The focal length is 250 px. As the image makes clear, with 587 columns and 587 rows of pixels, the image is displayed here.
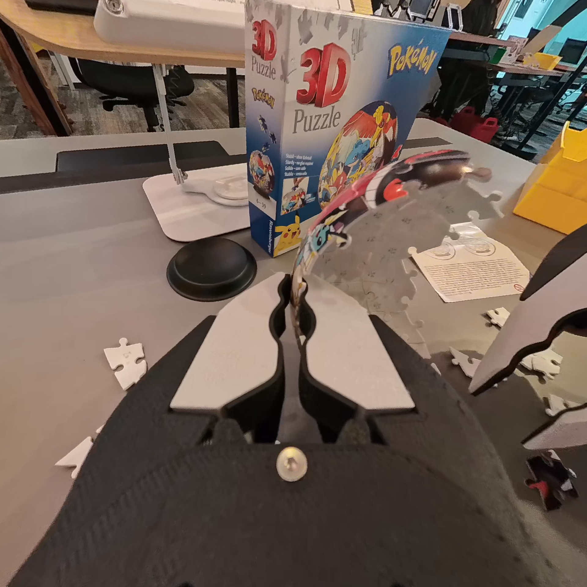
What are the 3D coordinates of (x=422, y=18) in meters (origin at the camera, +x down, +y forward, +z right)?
(-2.684, 2.401, 1.259)

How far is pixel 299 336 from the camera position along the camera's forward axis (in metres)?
0.133

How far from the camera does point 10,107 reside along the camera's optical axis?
2156mm

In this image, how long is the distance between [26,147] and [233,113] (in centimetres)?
166.2

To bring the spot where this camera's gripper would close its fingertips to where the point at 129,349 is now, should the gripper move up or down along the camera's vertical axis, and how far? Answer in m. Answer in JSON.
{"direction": "down", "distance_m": 0.054}

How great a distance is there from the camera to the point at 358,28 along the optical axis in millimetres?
171

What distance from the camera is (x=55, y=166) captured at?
0.360 m

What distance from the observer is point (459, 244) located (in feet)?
1.123

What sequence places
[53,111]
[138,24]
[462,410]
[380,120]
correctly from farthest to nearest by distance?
[53,111], [380,120], [138,24], [462,410]

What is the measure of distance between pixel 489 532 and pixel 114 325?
0.250m

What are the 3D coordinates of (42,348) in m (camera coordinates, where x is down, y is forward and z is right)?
(0.042, 0.190, -0.193)

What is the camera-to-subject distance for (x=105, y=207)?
313 millimetres

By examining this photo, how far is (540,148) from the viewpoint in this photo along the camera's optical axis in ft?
10.428

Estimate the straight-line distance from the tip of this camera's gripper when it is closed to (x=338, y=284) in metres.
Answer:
0.053

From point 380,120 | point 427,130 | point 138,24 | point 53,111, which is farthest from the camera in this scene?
point 53,111

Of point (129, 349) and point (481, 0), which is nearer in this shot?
point (129, 349)

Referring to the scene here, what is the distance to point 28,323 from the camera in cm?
20.2

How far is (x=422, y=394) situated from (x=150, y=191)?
15.51 inches

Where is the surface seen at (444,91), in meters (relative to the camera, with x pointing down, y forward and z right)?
(-2.184, 2.663, 1.638)

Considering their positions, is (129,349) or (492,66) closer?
(129,349)

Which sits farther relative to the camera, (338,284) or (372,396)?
(338,284)

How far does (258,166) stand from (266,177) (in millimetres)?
13

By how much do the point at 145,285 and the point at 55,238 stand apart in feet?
0.425

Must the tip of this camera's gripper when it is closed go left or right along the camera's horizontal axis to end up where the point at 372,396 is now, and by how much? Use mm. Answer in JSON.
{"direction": "right", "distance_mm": 21}

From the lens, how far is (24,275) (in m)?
0.232

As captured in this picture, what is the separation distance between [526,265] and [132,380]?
461 millimetres

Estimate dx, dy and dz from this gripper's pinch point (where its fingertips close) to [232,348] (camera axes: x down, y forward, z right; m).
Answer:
(0.028, -0.063, -0.020)
